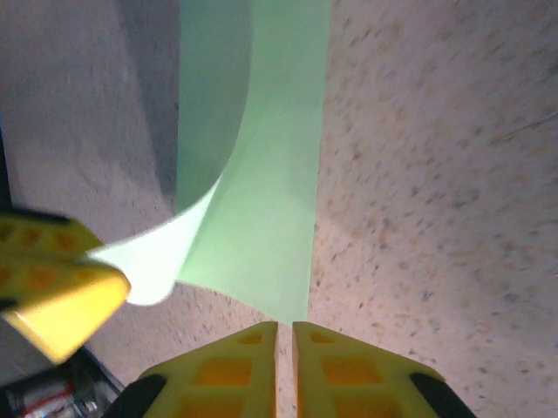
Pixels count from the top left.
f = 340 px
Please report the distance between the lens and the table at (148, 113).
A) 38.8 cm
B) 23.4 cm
B)
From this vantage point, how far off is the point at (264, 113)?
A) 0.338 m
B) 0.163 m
B)
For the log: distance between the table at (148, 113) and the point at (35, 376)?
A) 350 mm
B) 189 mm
A)
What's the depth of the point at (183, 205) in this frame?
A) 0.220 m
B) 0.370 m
A)
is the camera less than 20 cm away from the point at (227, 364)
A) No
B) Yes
B)
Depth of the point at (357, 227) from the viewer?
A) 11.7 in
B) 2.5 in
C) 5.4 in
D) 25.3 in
C)
